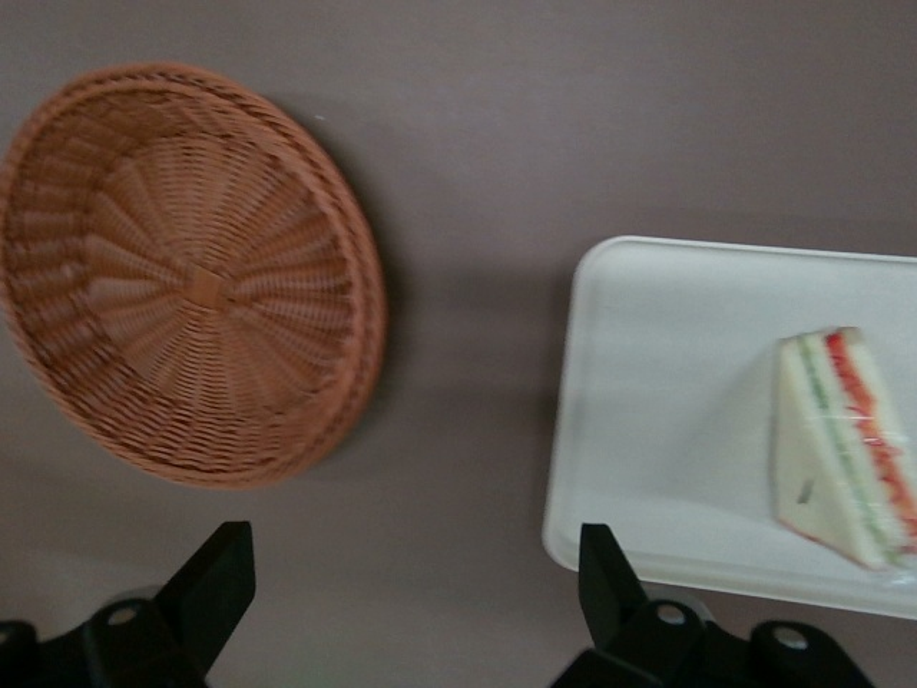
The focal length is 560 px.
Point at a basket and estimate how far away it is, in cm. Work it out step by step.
Location: (186, 274)
Edge pixels: (194, 70), (194, 483)
Apparent size = 483 − 70 = 413 px
Actual size ≈ 28.6 cm
Distance from the camera = focal length × actual size ÷ apparent size = 560 × 28.6 ÷ 413 = 38.8 cm
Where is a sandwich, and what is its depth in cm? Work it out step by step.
Location: (846, 449)
Edge pixels: (842, 328), (842, 555)
Apparent size = 555 − 328 = 227 px
Actual size ≈ 14.5 cm
Distance from the camera = focal length × actual size ÷ apparent size = 560 × 14.5 ÷ 227 = 35.8 cm
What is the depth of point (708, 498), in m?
0.418
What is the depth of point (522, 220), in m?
0.382
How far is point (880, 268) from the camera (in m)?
0.355
